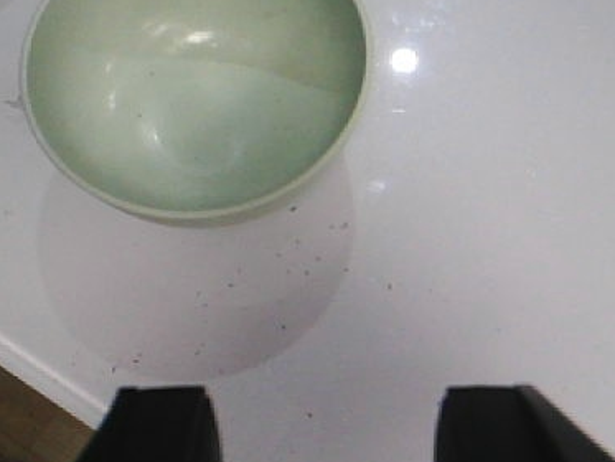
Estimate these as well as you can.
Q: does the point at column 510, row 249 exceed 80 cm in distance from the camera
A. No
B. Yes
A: A
